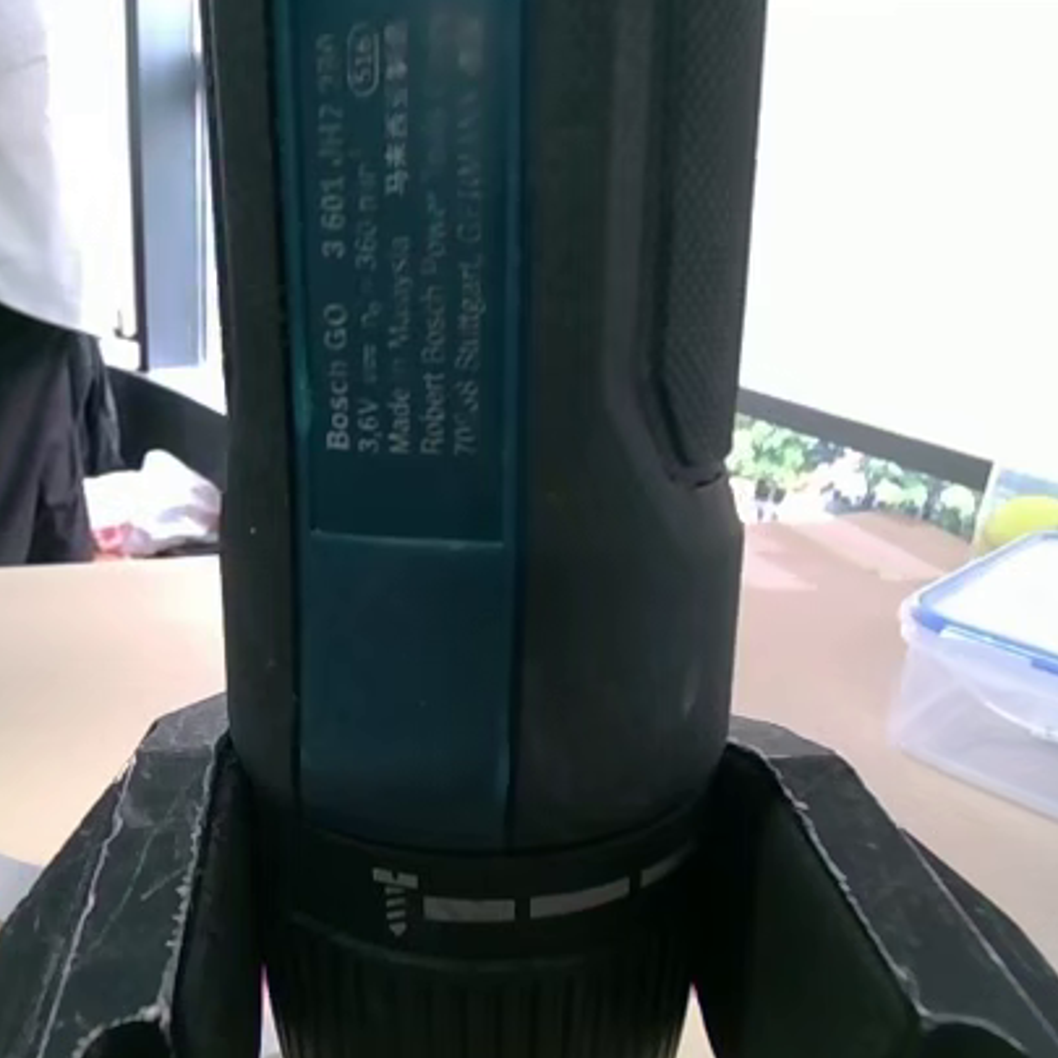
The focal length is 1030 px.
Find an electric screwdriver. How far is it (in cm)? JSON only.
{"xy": [489, 189], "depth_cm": 5.8}
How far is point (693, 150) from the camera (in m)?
0.059
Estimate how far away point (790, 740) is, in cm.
8.0
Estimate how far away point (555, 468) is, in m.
0.061
